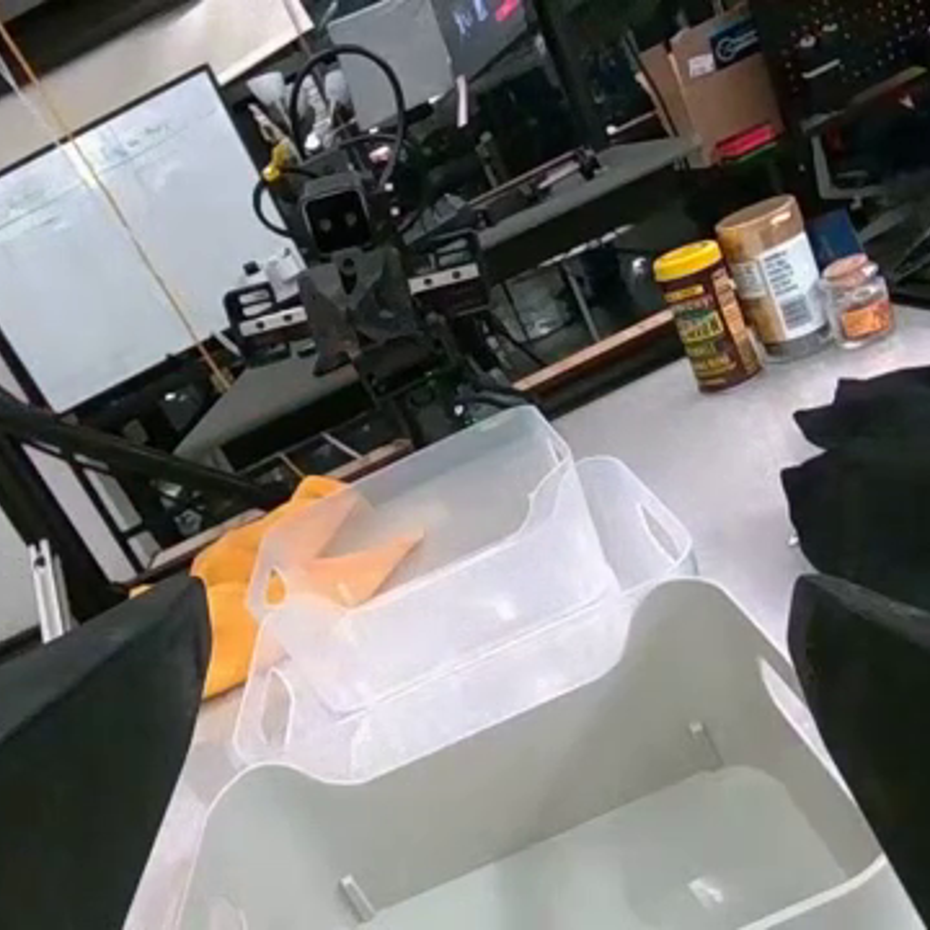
Okay, and how long is the jar @ (x=853, y=282), in millimetres? Return JSON. Answer: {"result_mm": 60}
